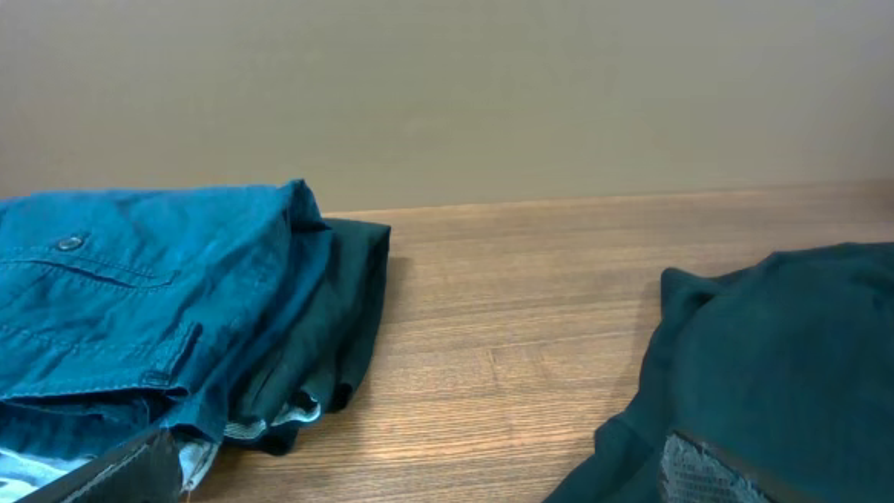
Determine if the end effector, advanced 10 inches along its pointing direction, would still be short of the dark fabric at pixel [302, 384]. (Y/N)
N
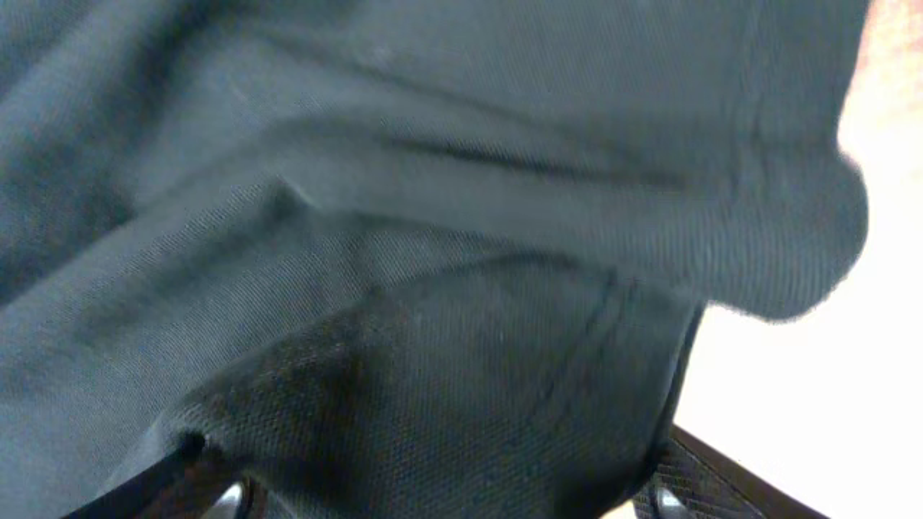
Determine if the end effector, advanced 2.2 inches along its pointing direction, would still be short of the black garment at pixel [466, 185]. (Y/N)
N
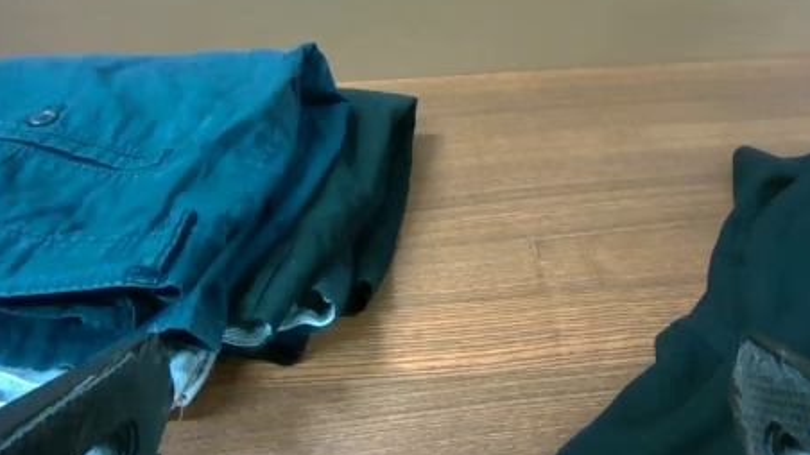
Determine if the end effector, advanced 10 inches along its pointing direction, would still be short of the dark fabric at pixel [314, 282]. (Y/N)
N
